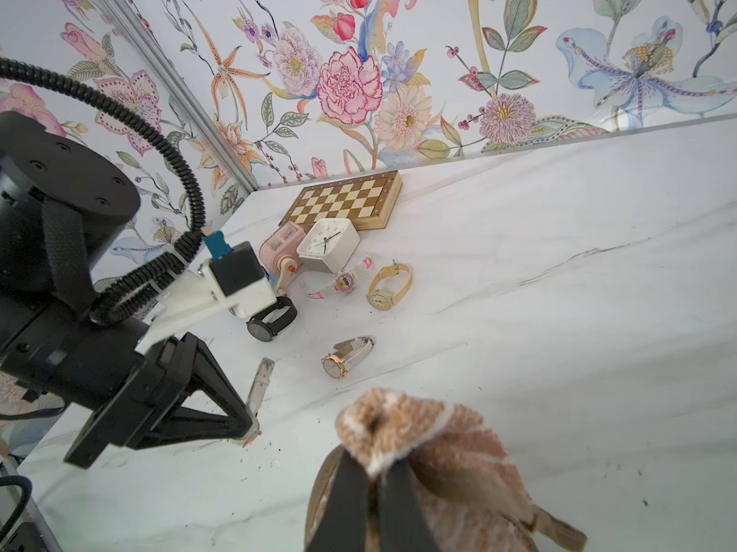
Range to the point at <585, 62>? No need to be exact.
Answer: 441 millimetres
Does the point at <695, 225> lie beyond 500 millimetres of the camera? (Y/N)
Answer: N
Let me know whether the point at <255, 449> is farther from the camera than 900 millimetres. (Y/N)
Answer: N
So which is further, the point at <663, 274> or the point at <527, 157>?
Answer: the point at <527, 157>
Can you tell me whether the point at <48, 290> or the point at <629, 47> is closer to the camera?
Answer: the point at <48, 290>
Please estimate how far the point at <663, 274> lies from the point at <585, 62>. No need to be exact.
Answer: 322 millimetres
